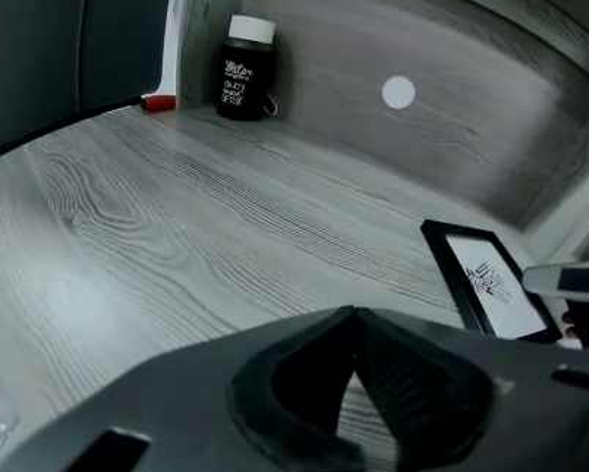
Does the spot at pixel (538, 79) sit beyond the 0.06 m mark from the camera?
Yep.
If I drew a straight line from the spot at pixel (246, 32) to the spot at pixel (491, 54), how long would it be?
0.348 m.
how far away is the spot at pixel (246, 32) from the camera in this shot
0.238 m.
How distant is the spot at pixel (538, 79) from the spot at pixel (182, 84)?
0.536 m.
